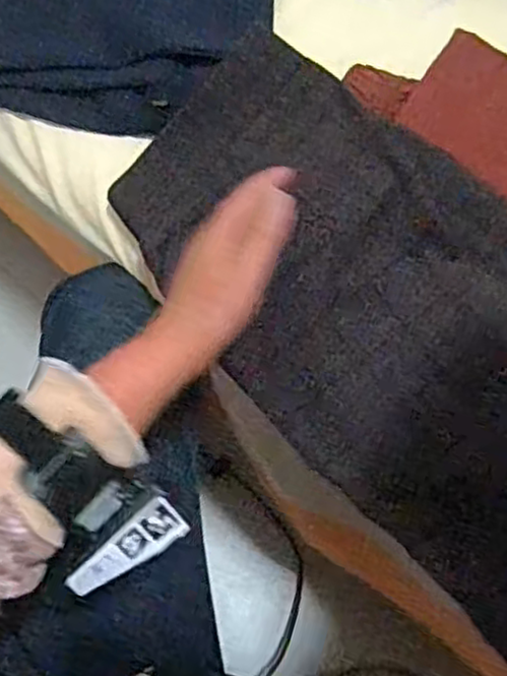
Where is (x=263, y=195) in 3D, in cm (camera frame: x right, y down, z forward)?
(0.5, -8.0, 40.3)

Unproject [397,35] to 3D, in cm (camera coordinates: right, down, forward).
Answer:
(10.6, -22.4, 53.5)

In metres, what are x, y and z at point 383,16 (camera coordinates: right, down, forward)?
(0.098, -0.243, 0.544)

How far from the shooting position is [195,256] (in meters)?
0.40

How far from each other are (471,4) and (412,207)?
0.19m

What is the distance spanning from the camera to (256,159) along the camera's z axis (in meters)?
0.49

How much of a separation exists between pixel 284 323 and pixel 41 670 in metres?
0.25

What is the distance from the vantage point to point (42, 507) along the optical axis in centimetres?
34.2

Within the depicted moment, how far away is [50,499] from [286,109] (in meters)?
0.30

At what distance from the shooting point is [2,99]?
0.53m

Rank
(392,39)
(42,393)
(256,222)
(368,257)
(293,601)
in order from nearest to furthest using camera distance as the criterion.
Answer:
(42,393) < (256,222) < (368,257) < (392,39) < (293,601)

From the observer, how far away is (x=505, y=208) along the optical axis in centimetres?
46.2

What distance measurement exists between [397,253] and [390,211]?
0.03 metres

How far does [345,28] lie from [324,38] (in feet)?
0.07

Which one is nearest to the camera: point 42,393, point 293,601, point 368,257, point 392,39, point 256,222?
point 42,393

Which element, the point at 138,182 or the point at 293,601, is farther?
the point at 293,601

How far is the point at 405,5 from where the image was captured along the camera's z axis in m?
0.55

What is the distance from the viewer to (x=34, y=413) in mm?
349

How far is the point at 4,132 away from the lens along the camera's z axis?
1.785 ft

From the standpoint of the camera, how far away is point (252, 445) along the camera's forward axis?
0.59 metres

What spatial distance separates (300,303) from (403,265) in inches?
2.79

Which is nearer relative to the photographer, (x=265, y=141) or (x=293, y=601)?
(x=265, y=141)
